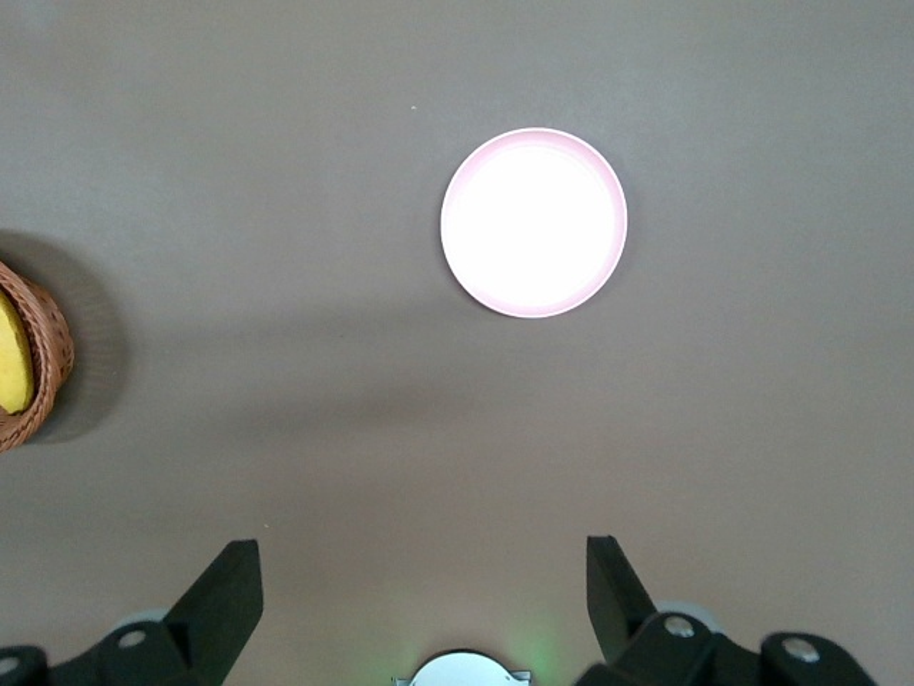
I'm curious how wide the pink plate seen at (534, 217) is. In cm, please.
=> 19.4
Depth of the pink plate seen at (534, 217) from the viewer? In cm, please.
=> 59.2
